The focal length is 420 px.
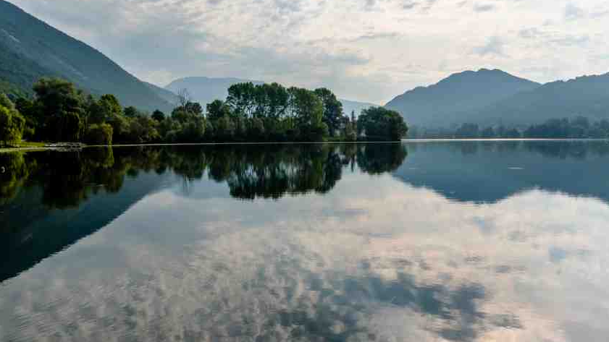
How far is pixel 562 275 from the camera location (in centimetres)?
1280

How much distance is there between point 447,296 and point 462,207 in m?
13.4

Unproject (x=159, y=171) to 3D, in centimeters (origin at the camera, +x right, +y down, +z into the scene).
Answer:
(-1372, 9, 3871)

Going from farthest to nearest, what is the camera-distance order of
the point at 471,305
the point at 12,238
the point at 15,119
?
the point at 15,119, the point at 12,238, the point at 471,305

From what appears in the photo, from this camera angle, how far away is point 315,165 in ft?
160

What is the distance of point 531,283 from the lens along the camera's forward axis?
12051 millimetres

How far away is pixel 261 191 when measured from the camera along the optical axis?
89.2 feet

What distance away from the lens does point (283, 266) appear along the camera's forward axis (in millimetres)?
12581

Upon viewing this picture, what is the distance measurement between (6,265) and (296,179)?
23.8 meters

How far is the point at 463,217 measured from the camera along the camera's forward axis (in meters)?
20.3

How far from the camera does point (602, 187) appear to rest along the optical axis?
32.3m

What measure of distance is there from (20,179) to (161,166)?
1468cm

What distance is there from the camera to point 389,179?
116 ft

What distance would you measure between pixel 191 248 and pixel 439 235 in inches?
381

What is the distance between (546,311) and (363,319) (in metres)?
4.55

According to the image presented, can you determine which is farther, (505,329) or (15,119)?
(15,119)

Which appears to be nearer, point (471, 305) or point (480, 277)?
point (471, 305)

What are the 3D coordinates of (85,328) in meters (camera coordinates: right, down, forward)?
(-4.53, 3.27, 8.42)

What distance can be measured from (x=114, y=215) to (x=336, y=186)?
15.9 m

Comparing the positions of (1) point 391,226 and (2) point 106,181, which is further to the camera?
(2) point 106,181

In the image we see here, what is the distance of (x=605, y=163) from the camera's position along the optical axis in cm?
5502

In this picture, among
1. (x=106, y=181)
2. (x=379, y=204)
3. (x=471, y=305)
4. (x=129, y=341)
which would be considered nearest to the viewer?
(x=129, y=341)

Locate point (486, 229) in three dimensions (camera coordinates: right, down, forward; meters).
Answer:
(7.76, 2.51, 18.09)
